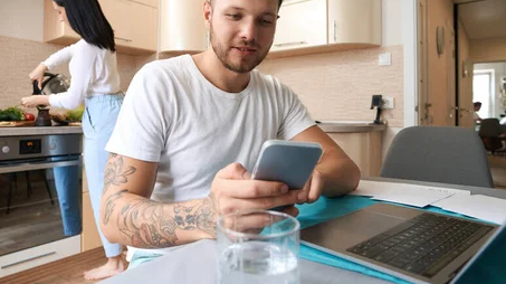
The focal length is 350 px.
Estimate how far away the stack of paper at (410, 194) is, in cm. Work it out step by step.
Opposite edges: (359, 182), (470, 194)
Real size ≈ 28.5 cm
Size in pixels = √((470 − 359)² + (194 − 182)²) = 112 px
Depth = focal length × real size / size in pixels = 350 × 28.5 / 112 = 89.1 cm
